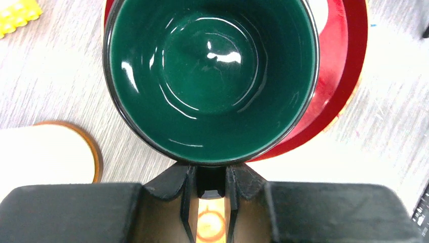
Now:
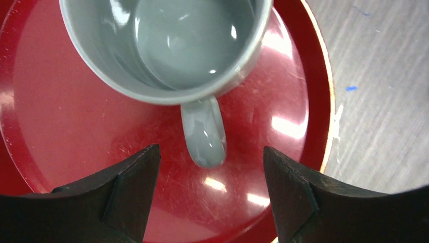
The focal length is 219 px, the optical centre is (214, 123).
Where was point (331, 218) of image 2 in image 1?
on the gripper
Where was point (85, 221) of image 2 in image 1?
on the gripper
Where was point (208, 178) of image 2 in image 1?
hidden
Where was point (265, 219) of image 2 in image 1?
[319, 115]
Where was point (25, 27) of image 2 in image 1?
out of view
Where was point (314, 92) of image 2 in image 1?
[350, 23]
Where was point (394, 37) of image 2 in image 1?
out of view
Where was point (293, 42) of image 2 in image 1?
out of view
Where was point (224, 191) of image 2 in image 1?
hidden
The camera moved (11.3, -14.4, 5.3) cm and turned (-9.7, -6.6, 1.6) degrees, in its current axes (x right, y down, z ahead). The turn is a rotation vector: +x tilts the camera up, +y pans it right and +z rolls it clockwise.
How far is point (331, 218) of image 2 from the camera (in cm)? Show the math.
In image 1: it moves with the camera, so can't triangulate
Depth ≈ 6.3 cm
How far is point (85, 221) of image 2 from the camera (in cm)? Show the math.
In image 1: it moves with the camera, so can't triangulate
Depth ≈ 6.5 cm
